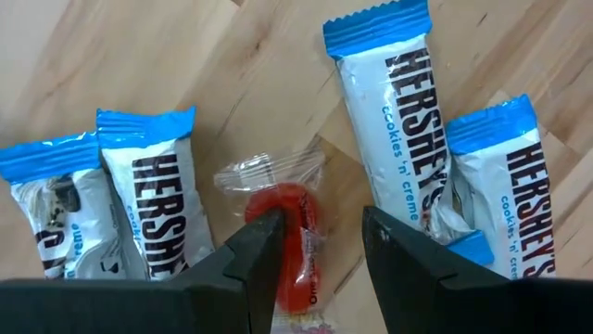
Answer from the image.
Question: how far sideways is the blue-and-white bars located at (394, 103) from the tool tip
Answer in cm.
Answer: Right: 1.8cm.

